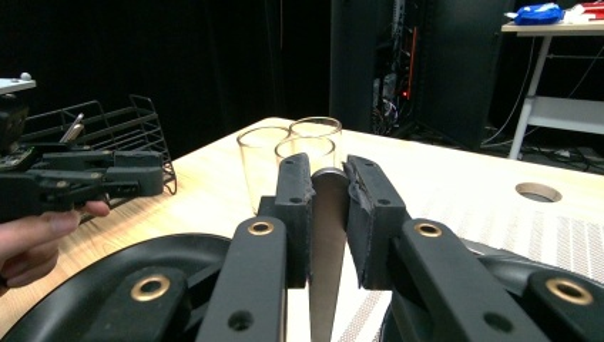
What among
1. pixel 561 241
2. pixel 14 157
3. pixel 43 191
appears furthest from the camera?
pixel 561 241

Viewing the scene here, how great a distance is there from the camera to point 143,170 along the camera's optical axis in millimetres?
244

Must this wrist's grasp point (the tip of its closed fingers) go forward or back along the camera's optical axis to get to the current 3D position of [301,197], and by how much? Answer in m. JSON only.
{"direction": "back", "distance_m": 0.034}

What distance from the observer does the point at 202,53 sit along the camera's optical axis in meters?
1.35

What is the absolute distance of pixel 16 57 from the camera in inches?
37.47

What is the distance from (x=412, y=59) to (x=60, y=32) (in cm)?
171.9

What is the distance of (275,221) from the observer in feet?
0.24

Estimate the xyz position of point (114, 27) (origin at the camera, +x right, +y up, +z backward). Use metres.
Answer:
(-0.670, 0.515, -1.102)

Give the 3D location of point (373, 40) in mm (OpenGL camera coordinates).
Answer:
(343, 615, -1455)

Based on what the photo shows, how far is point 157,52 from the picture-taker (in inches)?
47.95

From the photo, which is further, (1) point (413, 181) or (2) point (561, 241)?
(1) point (413, 181)

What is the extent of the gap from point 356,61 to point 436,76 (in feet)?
1.88

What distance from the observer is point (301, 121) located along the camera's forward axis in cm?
39.4

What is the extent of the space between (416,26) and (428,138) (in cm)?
69.3

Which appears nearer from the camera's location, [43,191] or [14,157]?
[43,191]

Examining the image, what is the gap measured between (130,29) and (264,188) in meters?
1.11

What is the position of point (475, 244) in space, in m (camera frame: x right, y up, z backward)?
(0.181, -0.077, -0.321)

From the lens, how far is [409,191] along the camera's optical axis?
42.5 centimetres

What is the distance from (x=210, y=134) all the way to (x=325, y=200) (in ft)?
4.76

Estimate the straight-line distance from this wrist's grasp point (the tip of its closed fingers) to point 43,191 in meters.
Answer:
0.20

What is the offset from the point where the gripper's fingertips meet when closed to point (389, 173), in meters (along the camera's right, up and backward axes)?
(0.127, 0.003, -0.364)

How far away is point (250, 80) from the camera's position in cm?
155.9

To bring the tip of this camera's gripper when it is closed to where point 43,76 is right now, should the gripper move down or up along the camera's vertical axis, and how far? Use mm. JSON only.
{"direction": "up", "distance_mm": 316}

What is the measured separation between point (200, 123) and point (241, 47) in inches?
16.27

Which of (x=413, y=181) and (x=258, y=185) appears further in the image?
(x=413, y=181)

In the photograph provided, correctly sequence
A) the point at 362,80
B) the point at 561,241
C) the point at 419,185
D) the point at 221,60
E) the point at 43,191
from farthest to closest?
the point at 362,80
the point at 221,60
the point at 419,185
the point at 561,241
the point at 43,191

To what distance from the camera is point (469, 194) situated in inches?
16.09
